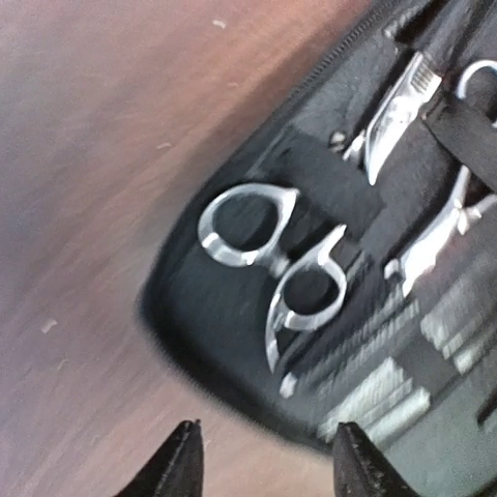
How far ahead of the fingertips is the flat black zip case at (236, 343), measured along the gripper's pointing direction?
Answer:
0.048 m.
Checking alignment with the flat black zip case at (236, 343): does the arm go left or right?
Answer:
Left.
